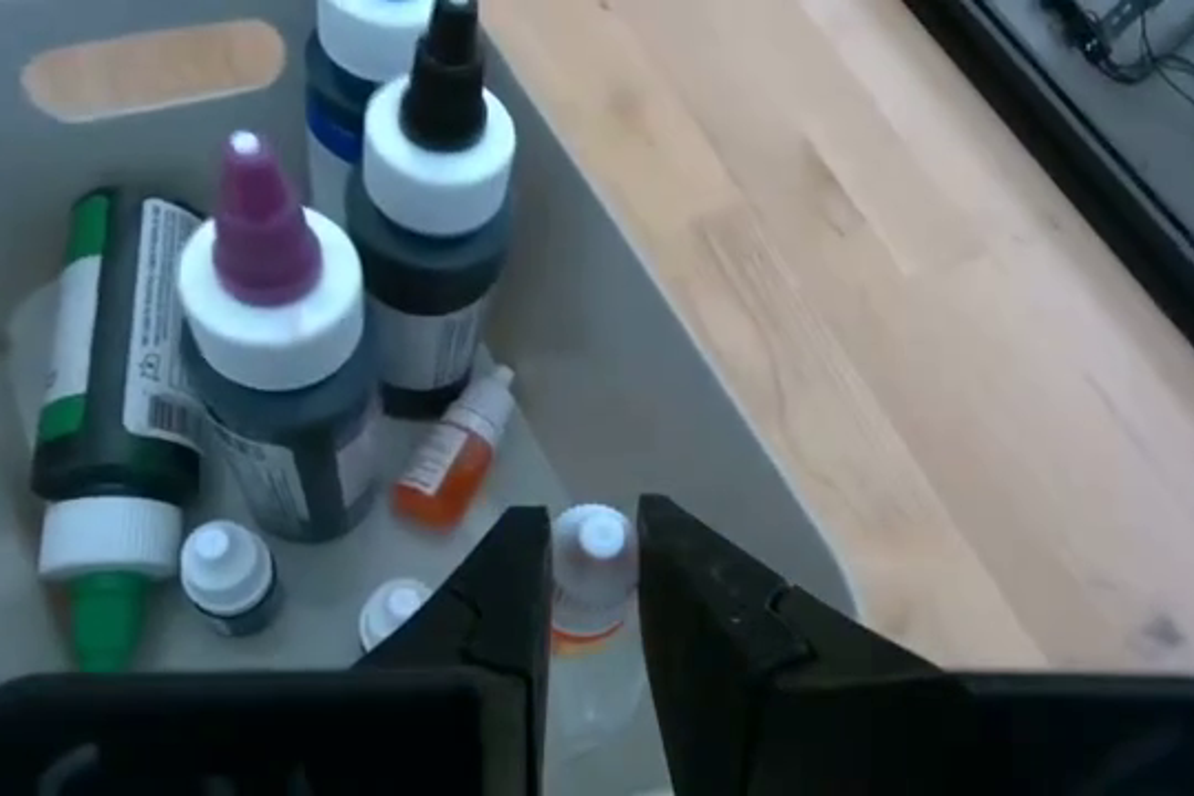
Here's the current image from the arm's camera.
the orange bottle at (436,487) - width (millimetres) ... 18
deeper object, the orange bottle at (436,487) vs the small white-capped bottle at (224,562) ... orange bottle
